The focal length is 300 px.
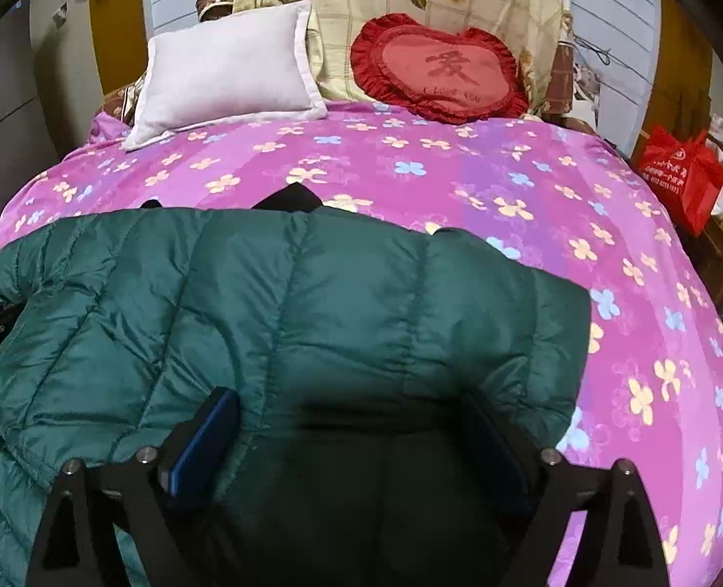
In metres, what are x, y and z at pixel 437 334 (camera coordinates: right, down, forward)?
(0.028, 0.015, 0.109)

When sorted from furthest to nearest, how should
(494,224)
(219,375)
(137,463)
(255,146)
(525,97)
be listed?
1. (525,97)
2. (255,146)
3. (494,224)
4. (219,375)
5. (137,463)

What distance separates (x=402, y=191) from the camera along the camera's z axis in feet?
0.933

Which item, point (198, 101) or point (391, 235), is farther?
point (198, 101)

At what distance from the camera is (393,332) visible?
0.110 meters

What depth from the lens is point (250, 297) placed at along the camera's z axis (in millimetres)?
113

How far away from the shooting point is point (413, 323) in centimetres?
11.1

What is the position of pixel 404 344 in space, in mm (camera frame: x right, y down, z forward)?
(16, 18, 109)

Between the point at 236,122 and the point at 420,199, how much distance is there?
1.361 feet

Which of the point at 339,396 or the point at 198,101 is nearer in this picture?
the point at 339,396

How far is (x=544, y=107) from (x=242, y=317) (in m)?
0.831

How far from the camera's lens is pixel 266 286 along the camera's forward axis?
4.49 inches

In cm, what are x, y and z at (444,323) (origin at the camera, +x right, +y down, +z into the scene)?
(3.1, 1.1, 11.0)

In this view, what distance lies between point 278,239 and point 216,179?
0.249 metres

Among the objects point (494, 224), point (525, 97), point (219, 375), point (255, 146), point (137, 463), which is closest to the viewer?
point (137, 463)

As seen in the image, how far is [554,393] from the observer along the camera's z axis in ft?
0.339

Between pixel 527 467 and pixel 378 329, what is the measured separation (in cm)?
7.0

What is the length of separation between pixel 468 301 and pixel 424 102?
0.668m

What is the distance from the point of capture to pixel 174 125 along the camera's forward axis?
1.447 ft

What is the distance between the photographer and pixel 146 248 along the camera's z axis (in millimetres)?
118

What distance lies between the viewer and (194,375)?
10.3 cm
